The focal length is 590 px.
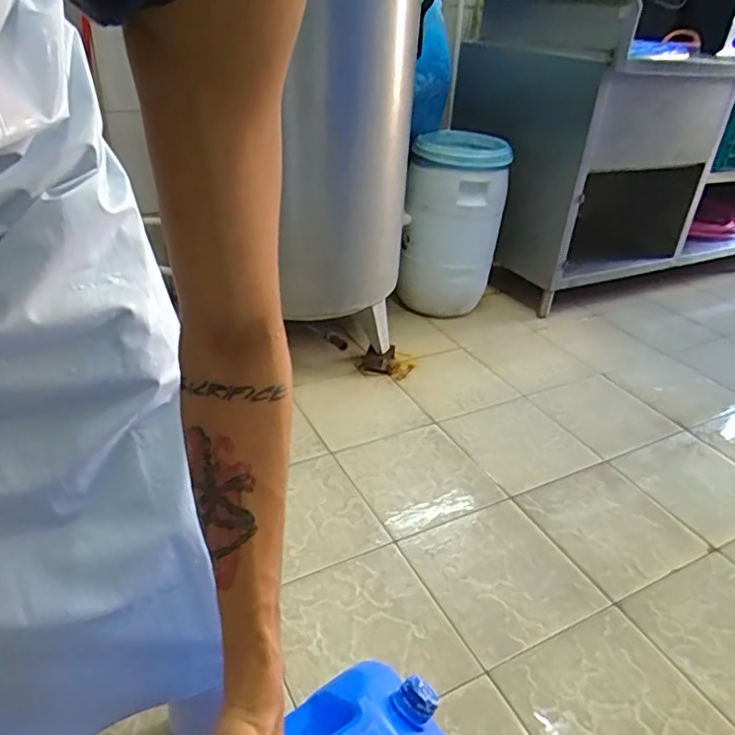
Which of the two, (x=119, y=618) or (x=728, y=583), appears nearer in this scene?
(x=119, y=618)

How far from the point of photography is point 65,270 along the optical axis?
44.4 centimetres

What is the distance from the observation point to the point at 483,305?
6.505ft

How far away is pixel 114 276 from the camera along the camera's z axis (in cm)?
47.7

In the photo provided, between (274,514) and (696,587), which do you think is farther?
(696,587)

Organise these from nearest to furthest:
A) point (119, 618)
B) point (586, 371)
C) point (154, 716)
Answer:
1. point (119, 618)
2. point (154, 716)
3. point (586, 371)

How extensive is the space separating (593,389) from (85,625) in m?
1.388

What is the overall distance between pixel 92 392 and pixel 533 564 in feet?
2.995

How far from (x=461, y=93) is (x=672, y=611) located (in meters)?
1.626

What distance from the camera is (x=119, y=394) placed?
0.495 m

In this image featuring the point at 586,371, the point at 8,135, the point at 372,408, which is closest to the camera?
the point at 8,135

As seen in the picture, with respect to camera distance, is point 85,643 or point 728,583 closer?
point 85,643

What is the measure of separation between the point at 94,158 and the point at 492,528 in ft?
3.240

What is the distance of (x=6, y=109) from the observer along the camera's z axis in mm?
353

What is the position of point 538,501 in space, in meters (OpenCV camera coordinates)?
(0.365, 0.285, 1.253)

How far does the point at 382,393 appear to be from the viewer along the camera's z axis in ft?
5.128

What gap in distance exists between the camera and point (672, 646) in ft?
3.279

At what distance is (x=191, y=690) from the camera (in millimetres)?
654

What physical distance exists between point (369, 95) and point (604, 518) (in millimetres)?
1093

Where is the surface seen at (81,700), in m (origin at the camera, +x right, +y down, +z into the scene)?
(-0.284, 0.331, 0.585)

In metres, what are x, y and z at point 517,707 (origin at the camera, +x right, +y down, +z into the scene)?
(0.229, 0.521, 0.901)

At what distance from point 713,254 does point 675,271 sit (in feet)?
0.668

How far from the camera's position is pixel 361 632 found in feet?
3.202
